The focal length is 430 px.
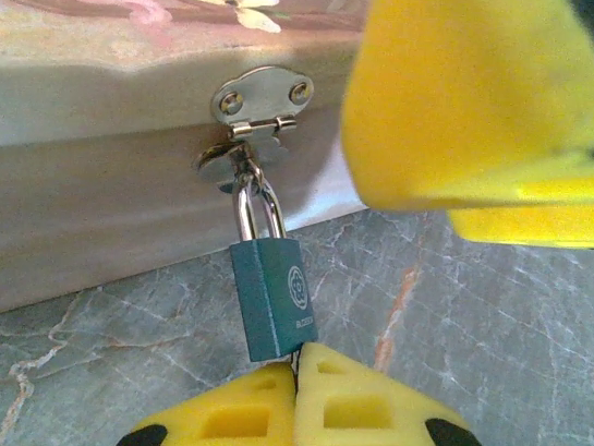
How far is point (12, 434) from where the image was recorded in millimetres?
105

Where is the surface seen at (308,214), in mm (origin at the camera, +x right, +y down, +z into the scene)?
(4, -3, 152)

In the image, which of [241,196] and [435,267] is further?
[435,267]

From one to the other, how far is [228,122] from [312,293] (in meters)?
0.08

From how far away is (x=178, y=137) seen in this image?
0.08 m

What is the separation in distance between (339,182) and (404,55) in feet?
0.30

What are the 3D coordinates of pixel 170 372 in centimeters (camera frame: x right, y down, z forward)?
(-3.7, 4.3, 12.4)

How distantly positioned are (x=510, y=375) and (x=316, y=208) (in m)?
0.09

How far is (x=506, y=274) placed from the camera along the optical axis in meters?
0.18

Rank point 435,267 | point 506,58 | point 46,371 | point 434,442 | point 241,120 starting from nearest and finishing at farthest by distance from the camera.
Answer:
1. point 506,58
2. point 434,442
3. point 241,120
4. point 46,371
5. point 435,267

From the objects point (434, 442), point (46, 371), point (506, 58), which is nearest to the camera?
point (506, 58)

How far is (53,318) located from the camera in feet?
0.40

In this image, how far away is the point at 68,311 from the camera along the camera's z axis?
12.4 cm

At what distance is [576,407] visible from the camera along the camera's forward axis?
15.9 cm

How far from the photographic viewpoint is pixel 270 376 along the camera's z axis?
8.1 cm

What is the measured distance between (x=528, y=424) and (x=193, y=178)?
0.14 meters

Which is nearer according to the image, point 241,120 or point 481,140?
point 481,140

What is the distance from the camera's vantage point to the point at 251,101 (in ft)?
0.27

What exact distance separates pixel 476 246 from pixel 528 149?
16.6 cm

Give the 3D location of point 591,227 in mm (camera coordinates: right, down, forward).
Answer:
(62, 1, 90)

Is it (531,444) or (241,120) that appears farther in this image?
(531,444)

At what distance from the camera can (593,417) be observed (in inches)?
6.28
